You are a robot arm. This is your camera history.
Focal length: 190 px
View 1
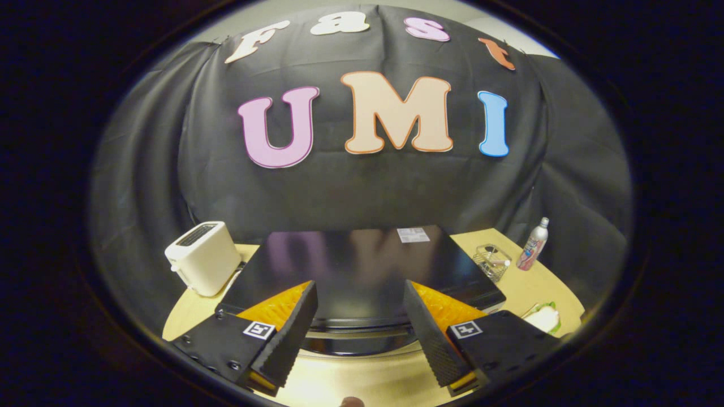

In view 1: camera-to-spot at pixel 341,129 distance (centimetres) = 50
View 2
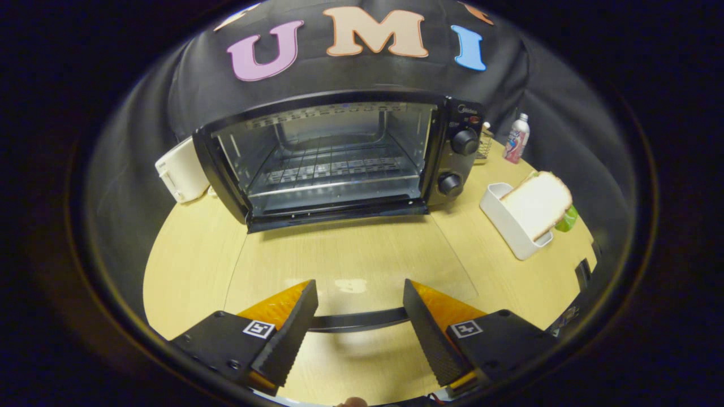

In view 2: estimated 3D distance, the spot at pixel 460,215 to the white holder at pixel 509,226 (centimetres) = 9
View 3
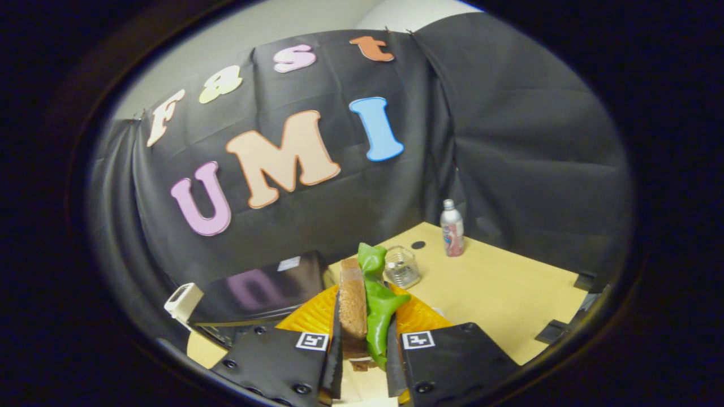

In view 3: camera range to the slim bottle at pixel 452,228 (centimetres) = 47
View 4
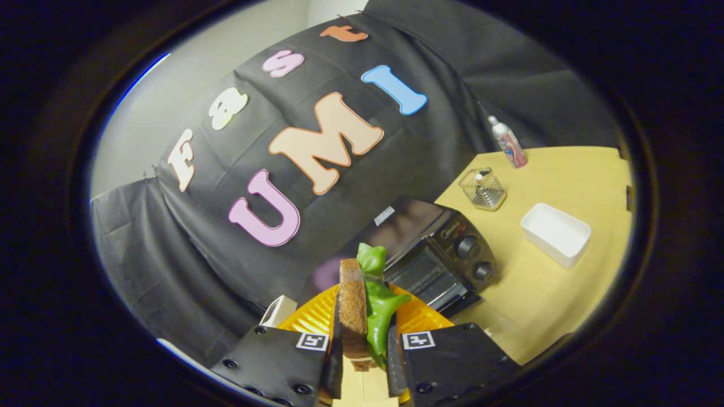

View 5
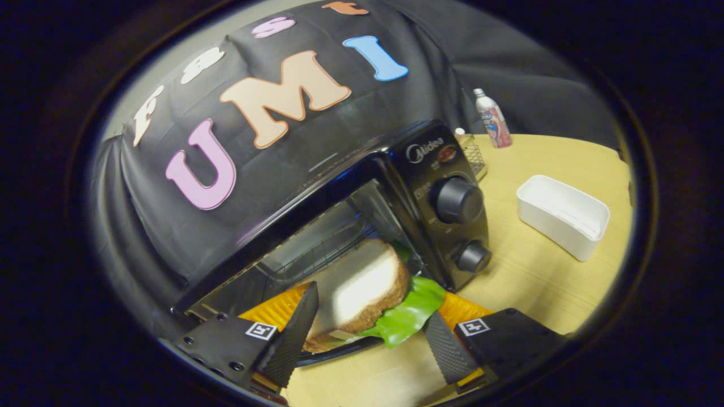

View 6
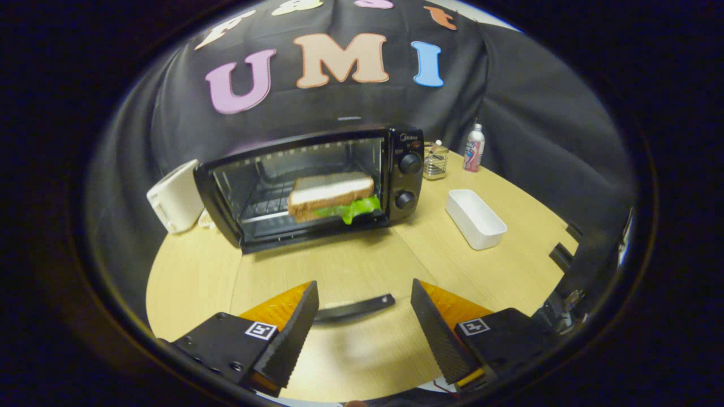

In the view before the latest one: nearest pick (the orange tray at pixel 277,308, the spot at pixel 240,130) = orange tray at pixel 277,308
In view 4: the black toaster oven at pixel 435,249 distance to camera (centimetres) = 21
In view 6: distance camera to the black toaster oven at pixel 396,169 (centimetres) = 26
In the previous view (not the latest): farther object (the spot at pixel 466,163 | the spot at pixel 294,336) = spot at pixel 466,163
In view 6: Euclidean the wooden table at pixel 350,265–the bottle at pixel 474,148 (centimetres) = 56
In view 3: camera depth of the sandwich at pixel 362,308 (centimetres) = 9
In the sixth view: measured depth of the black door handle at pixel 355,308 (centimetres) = 19
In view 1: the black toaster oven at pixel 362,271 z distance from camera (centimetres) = 22
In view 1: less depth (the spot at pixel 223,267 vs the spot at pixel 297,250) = spot at pixel 297,250
